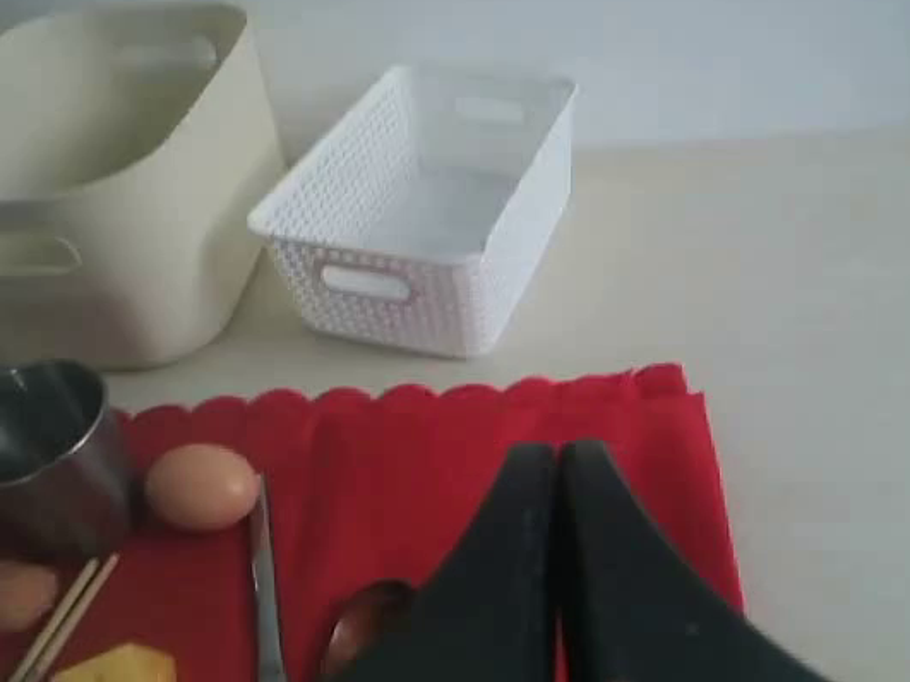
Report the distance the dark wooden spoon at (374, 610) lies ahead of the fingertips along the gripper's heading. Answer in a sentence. Ignoring sideways offset, the dark wooden spoon at (374, 610) is ahead of the fingertips along the approach axis by 20.3 centimetres.
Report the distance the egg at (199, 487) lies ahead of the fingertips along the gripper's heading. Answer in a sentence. Ignoring sideways offset, the egg at (199, 487) is ahead of the fingertips along the approach axis by 24.9 centimetres.
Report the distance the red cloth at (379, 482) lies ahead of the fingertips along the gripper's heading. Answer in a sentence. Ignoring sideways offset, the red cloth at (379, 482) is ahead of the fingertips along the approach axis by 27.5 centimetres.
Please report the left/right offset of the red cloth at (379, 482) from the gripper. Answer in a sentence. The lateral offset of the red cloth at (379, 482) from the gripper fingertips is 8.5 centimetres to the left.
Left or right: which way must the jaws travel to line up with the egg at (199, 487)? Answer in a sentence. With respect to the fingers, the egg at (199, 487) is located on the left.
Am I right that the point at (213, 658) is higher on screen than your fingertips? No.
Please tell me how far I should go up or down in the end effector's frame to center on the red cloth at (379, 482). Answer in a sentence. The up/down offset of the red cloth at (379, 482) from the tool axis, in the gripper's frame, is 18.5 centimetres down.
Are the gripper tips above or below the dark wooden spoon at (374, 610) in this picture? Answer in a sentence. The gripper tips appear above the dark wooden spoon at (374, 610) in the picture.
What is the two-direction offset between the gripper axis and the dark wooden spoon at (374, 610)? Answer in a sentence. To aim the arm at the dark wooden spoon at (374, 610), jog it 7.5 centimetres to the left and 20.2 centimetres down.
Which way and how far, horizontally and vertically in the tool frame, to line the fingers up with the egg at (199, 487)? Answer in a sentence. The sideways and vertical offset from the gripper's axis to the egg at (199, 487) is 16.5 centimetres to the left and 16.9 centimetres down.
